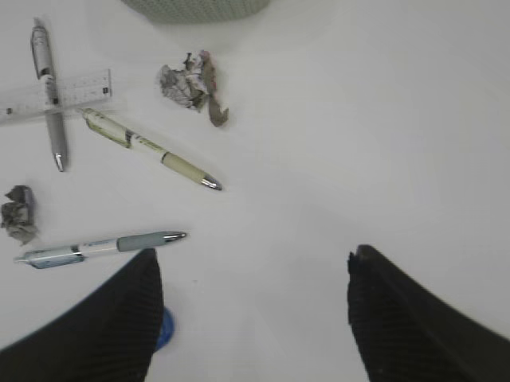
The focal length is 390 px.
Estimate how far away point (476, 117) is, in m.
0.300
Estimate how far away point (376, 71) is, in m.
0.317
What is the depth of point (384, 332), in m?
0.091
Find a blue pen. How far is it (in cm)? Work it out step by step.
Pixel: (100, 246)
Endpoints: (19, 262), (185, 237)
Apparent span = √((185 − 19)² + (262 − 237)²) = 168 px
Physical span ≈ 14.4 cm
Depth = focal length × physical span / apparent span = 390 × 14.4 / 168 = 33.4 cm
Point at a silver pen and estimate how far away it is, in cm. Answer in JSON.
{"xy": [52, 95], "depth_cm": 34.3}
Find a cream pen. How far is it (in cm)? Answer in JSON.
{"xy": [152, 148], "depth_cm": 32.5}
